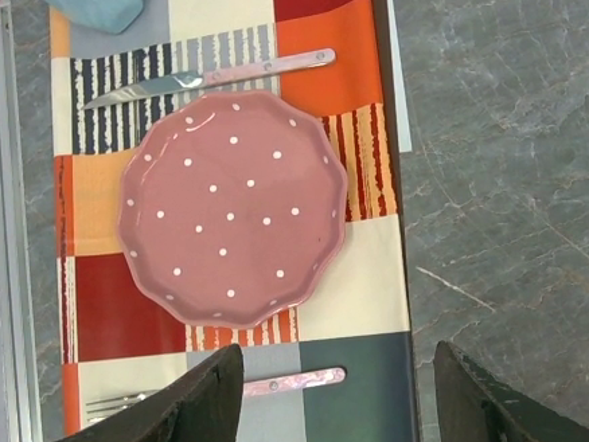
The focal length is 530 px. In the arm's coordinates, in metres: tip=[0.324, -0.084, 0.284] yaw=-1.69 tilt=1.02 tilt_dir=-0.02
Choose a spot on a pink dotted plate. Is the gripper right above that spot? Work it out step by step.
Pink dotted plate: pixel (236, 180)
Where the gripper would land: (401, 357)
Gap right in the image ≈ -0.132 m
Gap up in the image ≈ 0.147 m
Image right, in the arm's axes = (cos(yaw), sin(yaw)) = (cos(-1.69), sin(-1.69)) = (-0.119, -0.993)
Image up, in the arm's axes = (-sin(yaw), cos(yaw)) = (0.993, -0.119)
Move = gap right × image right + gap up × image up = -0.132 × (-0.119, -0.993) + 0.147 × (0.993, -0.119) = (0.162, 0.114) m
Target = tip + move = (0.324, -0.084) + (0.162, 0.114) = (0.486, 0.030) m
Distance to move = √(0.162² + 0.114²) = 0.198 m
Lined up (within 0.02 m)? 0.198 ≥ 0.02, so no
